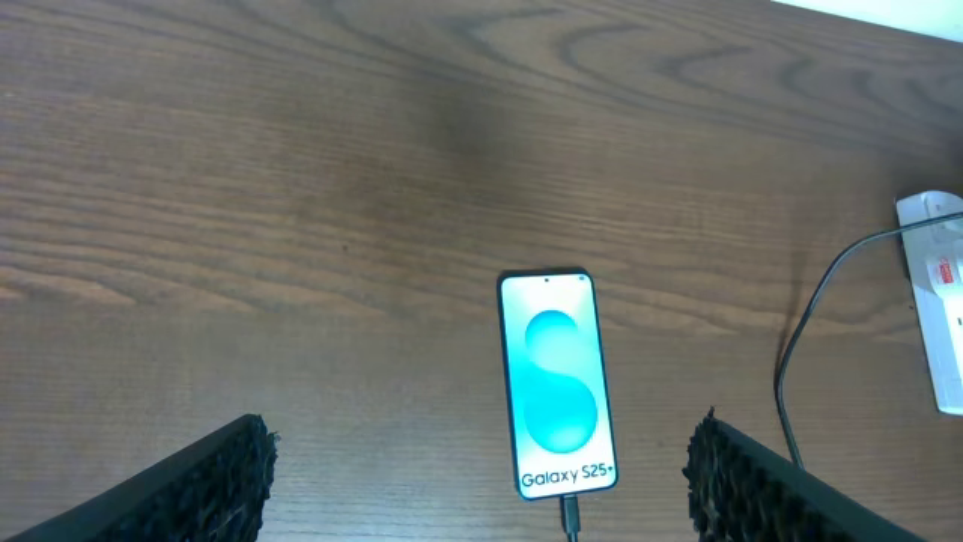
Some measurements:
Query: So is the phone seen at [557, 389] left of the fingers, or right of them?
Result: right
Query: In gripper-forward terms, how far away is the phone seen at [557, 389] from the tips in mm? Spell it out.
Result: two hundred nine millimetres
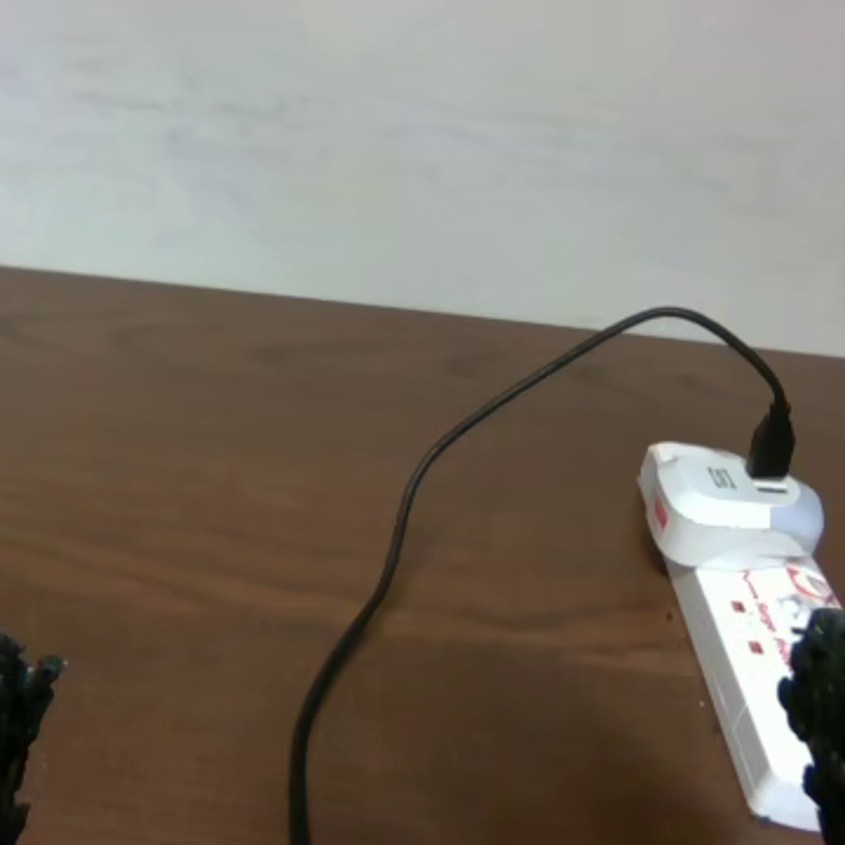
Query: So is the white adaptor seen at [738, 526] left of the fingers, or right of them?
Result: right
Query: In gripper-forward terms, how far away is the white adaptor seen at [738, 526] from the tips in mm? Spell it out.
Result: two hundred four millimetres
